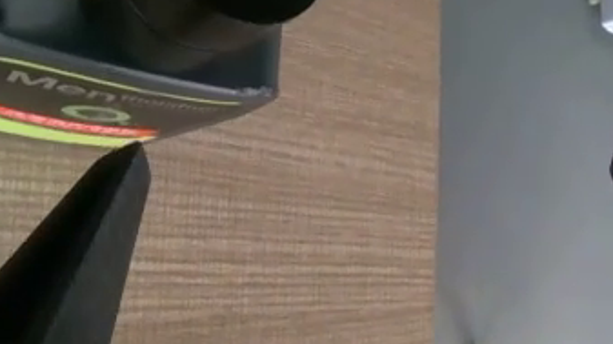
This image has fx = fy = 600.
Does pixel column 353, row 13 appear deeper in the image than pixel column 564, row 19? Return a boolean.

False

Depth reading at pixel column 301, row 310?

249 mm.

Is pixel column 310, row 91 or pixel column 537, row 97 the nearer one?

Pixel column 310, row 91.

